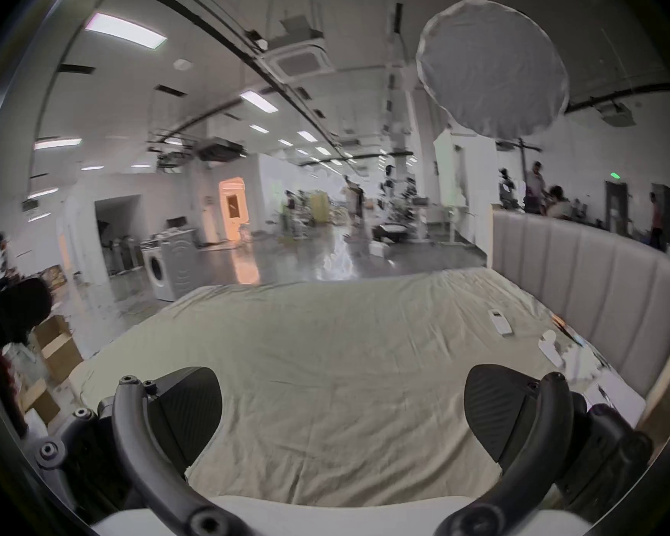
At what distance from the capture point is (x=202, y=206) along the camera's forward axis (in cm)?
645.0

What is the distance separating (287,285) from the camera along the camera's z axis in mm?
1256

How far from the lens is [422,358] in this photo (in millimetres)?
556

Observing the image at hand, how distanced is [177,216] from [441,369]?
8.16 metres

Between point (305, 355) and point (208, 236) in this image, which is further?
point (208, 236)

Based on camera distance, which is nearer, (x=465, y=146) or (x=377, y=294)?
(x=377, y=294)

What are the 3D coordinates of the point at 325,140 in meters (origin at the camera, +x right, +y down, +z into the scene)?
(-0.345, -4.345, 6.629)

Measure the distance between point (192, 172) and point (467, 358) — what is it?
27.638 ft

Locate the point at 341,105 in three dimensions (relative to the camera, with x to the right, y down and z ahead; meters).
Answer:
(0.162, -5.594, 6.145)

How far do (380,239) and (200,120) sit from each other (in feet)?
18.53

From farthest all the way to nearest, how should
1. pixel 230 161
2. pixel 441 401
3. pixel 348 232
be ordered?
pixel 230 161 → pixel 348 232 → pixel 441 401

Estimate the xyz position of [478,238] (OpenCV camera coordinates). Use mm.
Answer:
(2279, -470, 2958)

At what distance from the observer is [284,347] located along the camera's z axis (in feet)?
2.26

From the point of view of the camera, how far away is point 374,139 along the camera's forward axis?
6449 millimetres

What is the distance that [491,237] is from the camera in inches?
40.64

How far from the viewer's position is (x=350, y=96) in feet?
19.38

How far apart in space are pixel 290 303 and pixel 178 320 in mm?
600

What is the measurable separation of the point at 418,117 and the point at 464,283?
18.840ft

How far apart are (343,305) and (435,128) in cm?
603.8

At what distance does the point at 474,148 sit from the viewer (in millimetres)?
2609

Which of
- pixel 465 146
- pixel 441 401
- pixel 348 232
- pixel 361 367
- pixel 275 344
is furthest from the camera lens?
pixel 348 232

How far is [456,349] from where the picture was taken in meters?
0.56

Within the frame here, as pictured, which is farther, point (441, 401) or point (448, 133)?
point (448, 133)
